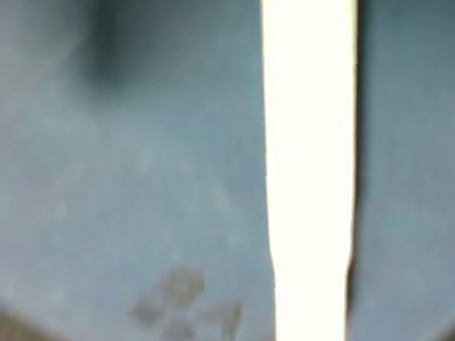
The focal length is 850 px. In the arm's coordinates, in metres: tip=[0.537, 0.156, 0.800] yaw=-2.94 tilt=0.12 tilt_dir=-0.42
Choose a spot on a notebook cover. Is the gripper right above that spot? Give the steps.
Notebook cover: pixel (58, 9)
Going straight down, the gripper lands at: (337, 174)
Error right in the image ~ -0.049 m
Error up in the image ~ 0.030 m
Image right, in the arm's axes = (cos(yaw), sin(yaw)) = (cos(-2.94), sin(-2.94)) = (-0.980, -0.200)
Image up, in the arm's axes = (-sin(yaw), cos(yaw)) = (0.200, -0.980)
Move = error right * image right + error up * image up = -0.049 * (-0.980, -0.200) + 0.030 * (0.200, -0.980) = (0.054, -0.020) m
New position = tip + move = (0.537, 0.156) + (0.054, -0.020) = (0.591, 0.136) m
Distance to move = sqrt(0.054**2 + (-0.020)**2) = 0.058 m
Lined up (within 0.02 m)? 0.058 >= 0.02, so no
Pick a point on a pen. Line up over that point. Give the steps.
Pen: pixel (308, 80)
Going straight down, the gripper lands at: (337, 174)
Error right in the image ~ -0.004 m
Error up in the image ~ 0.019 m
Image right, in the arm's axes = (cos(yaw), sin(yaw)) = (cos(-2.94), sin(-2.94)) = (-0.980, -0.200)
Image up, in the arm's axes = (-sin(yaw), cos(yaw)) = (0.200, -0.980)
Move = error right * image right + error up * image up = -0.004 * (-0.980, -0.200) + 0.019 * (0.200, -0.980) = (0.008, -0.018) m
New position = tip + move = (0.537, 0.156) + (0.008, -0.018) = (0.545, 0.138) m
Distance to move = sqrt(0.008**2 + (-0.018)**2) = 0.01970 m
Lined up already (within 0.02 m)? 0.01970 < 0.02, so yes
